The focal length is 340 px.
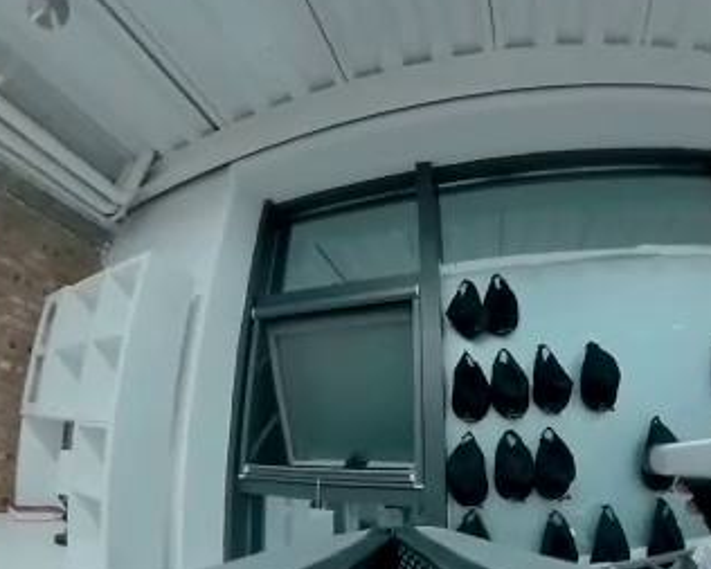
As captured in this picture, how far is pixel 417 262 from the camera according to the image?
67.49 inches

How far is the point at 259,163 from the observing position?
6.063 feet

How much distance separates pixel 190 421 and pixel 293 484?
0.501 m

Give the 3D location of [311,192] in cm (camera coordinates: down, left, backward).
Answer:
(-54.0, 25.7, -202.1)

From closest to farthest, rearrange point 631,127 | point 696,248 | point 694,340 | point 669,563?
point 669,563 < point 694,340 < point 696,248 < point 631,127

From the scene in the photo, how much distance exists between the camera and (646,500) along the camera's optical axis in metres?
0.795

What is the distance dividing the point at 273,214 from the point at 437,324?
4.193ft

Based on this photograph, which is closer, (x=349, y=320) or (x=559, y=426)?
(x=559, y=426)

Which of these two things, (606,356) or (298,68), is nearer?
(606,356)

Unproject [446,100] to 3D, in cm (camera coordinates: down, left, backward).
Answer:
(-88.7, -40.6, -153.7)

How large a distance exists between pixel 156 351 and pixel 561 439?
1575 mm

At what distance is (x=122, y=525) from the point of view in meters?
0.863

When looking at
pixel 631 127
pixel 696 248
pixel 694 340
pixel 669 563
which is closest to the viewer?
pixel 669 563

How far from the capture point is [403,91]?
1583mm

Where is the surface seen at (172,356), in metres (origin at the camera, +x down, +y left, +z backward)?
(0.265, 0.743, -1.286)

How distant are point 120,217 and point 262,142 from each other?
1.062 m

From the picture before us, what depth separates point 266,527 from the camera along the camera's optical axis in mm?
1415

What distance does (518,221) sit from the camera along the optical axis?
161.5 cm

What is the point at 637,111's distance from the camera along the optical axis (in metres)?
1.244

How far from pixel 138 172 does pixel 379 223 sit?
1.560 metres

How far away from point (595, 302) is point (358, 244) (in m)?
1.219

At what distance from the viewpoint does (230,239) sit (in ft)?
5.694
